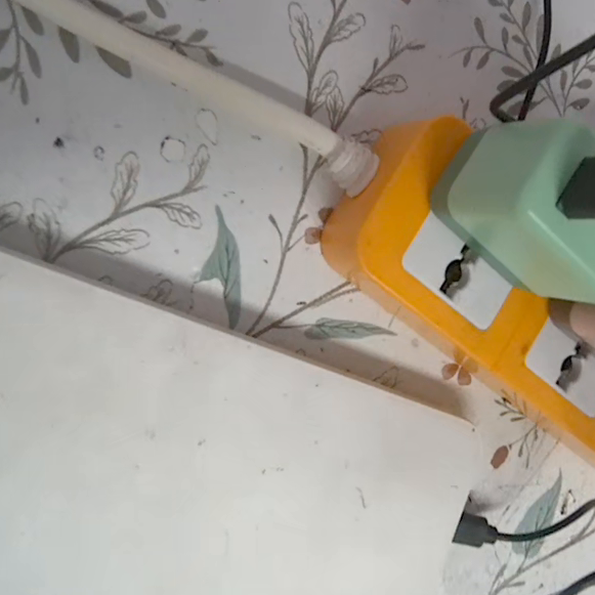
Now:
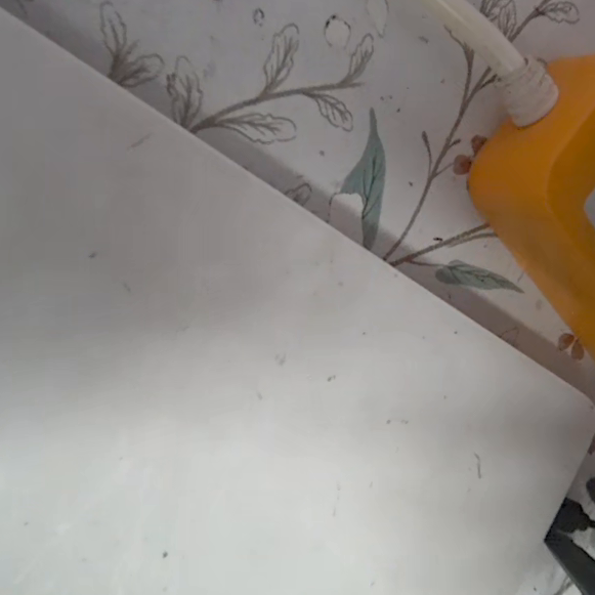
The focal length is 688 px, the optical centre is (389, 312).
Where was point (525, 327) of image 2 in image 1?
[401, 366]
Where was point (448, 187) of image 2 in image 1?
[303, 257]
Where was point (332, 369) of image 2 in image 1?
[200, 435]
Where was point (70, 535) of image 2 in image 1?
out of view
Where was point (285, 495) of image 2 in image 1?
[174, 546]
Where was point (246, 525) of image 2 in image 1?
[143, 576]
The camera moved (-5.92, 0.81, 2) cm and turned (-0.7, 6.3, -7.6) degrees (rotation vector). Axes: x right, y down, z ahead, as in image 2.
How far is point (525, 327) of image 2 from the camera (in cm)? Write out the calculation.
In image 1: (401, 366)
Lens distortion: small
Corrected for the turn = (401, 366) rotated by (0.7, -6.3, 7.6) degrees = (319, 354)
Disparity in x = 319 - 525 = -206 px
Pixels from centre = 319 - 389 = -70 px
Depth = (focal length * move right - pixels from centre * move ahead) / disparity = (688 * (-5.92) - (-70) * 2) / (-206) = (-4072.96 - (-140)) / (-206) = -3932.96 / (-206) = 19.1 cm
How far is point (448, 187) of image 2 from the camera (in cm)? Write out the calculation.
In image 1: (303, 257)
Lens distortion: small, but non-square pixels can throw off triangulation
Depth ≈ 17.9 cm
